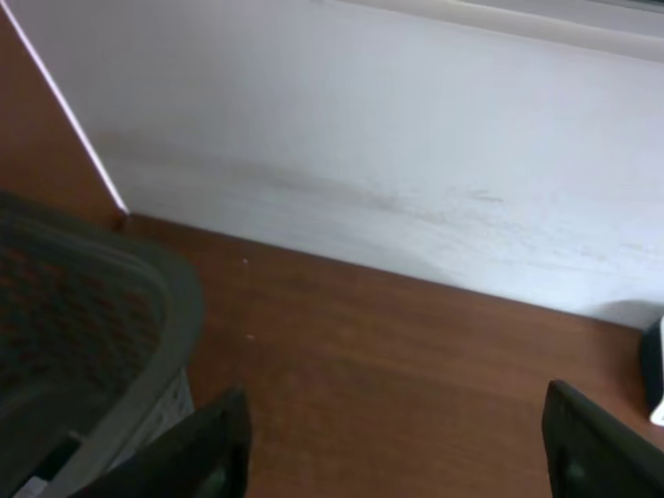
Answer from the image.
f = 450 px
**Question:** How far is the grey perforated basket near [80, 298] displaced sideways from the gripper fingers? Answer in centimetres.
**Answer:** left by 24 centimeters

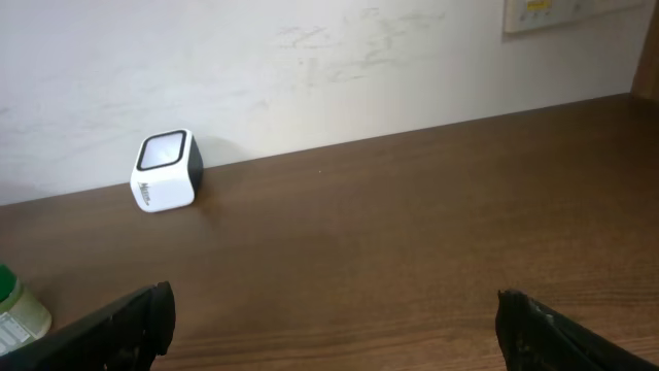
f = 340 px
**Question:** How far is the jar near [26, 318] displaced sideways from the gripper fingers? Answer in centimetres.
**Answer:** left by 28 centimeters

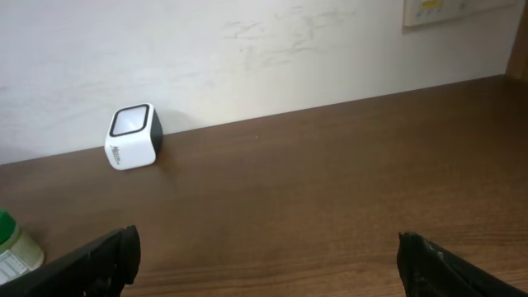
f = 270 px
**Question:** How far is the jar near [21, 252] displaced sideways from the gripper fingers? Answer in centimetres.
**Answer:** left by 28 centimeters

